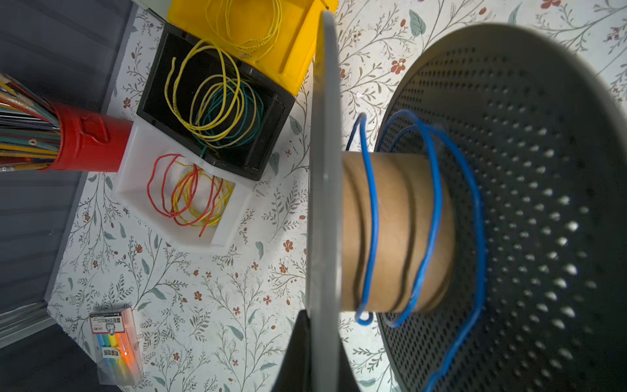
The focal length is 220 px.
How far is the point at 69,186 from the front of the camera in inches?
18.51

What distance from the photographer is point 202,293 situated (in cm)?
38.8

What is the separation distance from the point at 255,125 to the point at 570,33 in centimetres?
37.8

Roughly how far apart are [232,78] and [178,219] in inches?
8.26

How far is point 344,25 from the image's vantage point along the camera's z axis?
300 millimetres

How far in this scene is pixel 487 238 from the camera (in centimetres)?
7.8

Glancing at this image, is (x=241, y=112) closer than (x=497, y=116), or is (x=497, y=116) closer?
(x=497, y=116)

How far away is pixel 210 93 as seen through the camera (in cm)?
33.1

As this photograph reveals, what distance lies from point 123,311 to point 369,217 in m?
0.549

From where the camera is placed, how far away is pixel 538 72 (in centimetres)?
6.4

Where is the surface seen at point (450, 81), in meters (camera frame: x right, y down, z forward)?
(0.062, -0.049, 0.099)

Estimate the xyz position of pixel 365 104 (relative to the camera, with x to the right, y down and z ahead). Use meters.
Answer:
(0.070, -0.117, 0.299)

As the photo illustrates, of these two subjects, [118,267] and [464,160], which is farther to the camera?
[118,267]

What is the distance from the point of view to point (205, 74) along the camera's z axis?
0.319 meters

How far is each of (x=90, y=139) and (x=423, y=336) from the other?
461 millimetres

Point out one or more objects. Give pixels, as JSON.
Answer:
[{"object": "grey spool", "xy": [525, 203]}]

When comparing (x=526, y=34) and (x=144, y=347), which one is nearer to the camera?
(x=526, y=34)

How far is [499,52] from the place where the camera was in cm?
7.6
